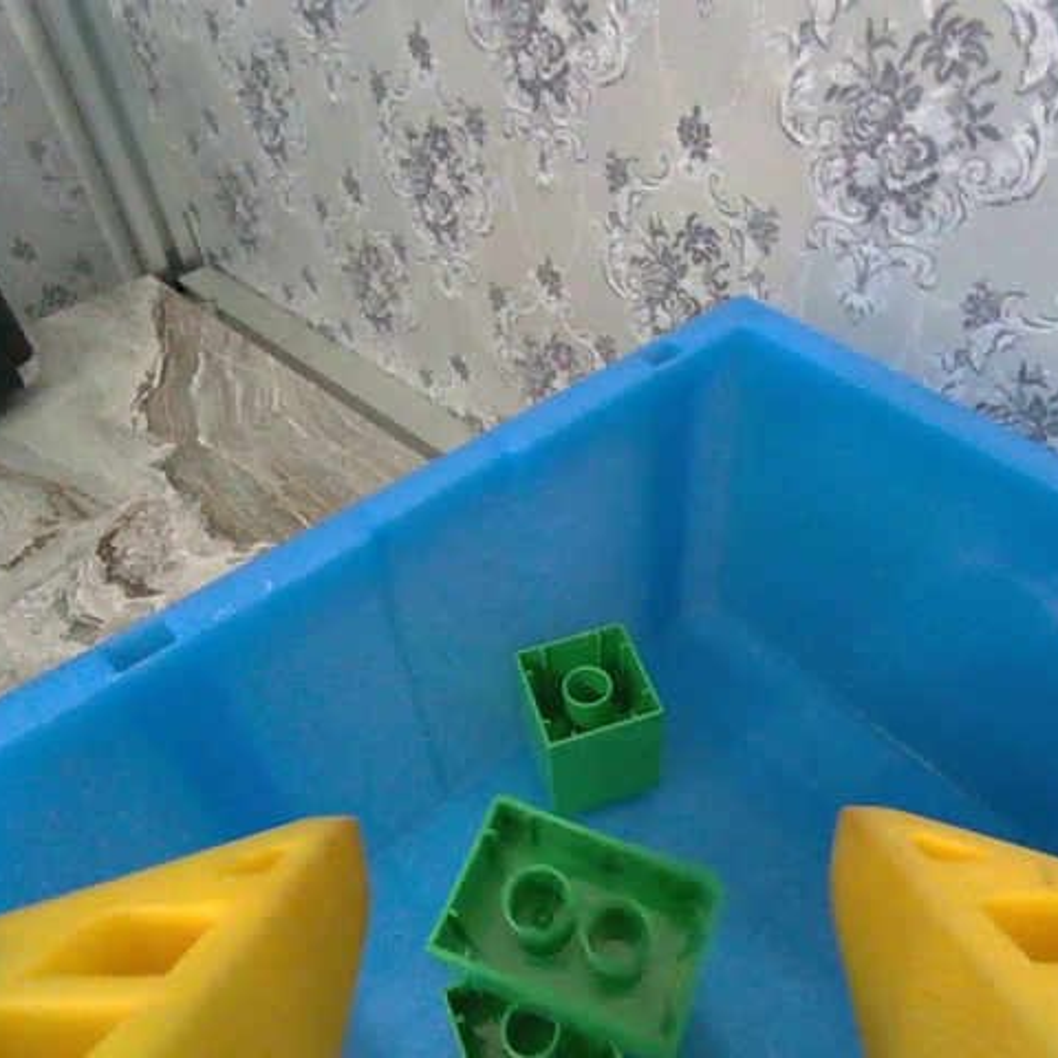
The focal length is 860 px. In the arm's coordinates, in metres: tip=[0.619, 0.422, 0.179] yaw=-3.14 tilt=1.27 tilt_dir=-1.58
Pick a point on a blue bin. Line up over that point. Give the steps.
Blue bin: pixel (884, 605)
Spot straight below the gripper: (598, 1055)
Offset right in the picture: about 0.081 m
Offset up in the picture: about 0.115 m
Picture right, in the arm's axes = (cos(yaw), sin(yaw)) = (cos(-3.14), sin(-3.14)) = (-1.000, -0.002)
Picture up, in the arm's axes = (-sin(yaw), cos(yaw)) = (0.002, -1.000)
Move = offset right * picture right + offset up * picture up = 0.081 * (-1.000, -0.002) + 0.115 * (0.002, -1.000) = (-0.081, -0.115) m
Goal = tip + move = (0.619, 0.422) + (-0.081, -0.115) = (0.538, 0.307) m
Length of the move = sqrt((-0.081)^2 + (-0.115)^2) = 0.141 m
Lined up to begin with (within 0.02 m)? 0.141 >= 0.02, so no
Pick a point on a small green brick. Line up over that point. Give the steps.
Small green brick: pixel (596, 715)
Spot straight below the gripper: (598, 1055)
Offset right in the picture: about 0.001 m
Offset up in the picture: about 0.091 m
Picture right, in the arm's axes = (cos(yaw), sin(yaw)) = (cos(-3.14), sin(-3.14)) = (-1.000, -0.002)
Picture up, in the arm's axes = (-sin(yaw), cos(yaw)) = (0.002, -1.000)
Move = offset right * picture right + offset up * picture up = 0.001 * (-1.000, -0.002) + 0.091 * (0.002, -1.000) = (-0.001, -0.091) m
Goal = tip + move = (0.619, 0.422) + (-0.001, -0.091) = (0.618, 0.331) m
Length of the move = sqrt((-0.001)^2 + (-0.091)^2) = 0.091 m
Lined up to begin with (within 0.02 m)? 0.091 >= 0.02, so no
